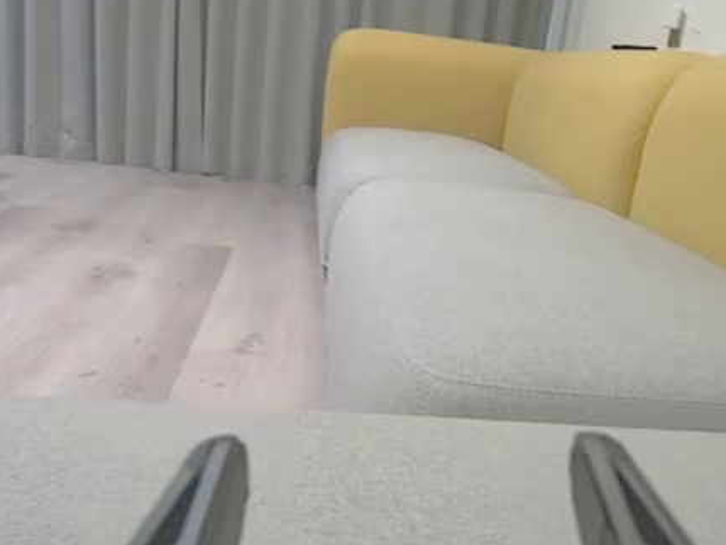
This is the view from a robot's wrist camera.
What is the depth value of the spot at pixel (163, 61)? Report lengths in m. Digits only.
3.613
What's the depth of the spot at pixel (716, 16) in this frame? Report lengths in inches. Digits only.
82.9
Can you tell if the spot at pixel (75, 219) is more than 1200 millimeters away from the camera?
yes
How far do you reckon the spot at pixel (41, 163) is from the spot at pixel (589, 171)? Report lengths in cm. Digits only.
239.2
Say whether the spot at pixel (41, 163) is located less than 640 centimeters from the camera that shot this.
yes
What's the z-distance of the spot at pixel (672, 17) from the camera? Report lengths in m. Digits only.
2.382
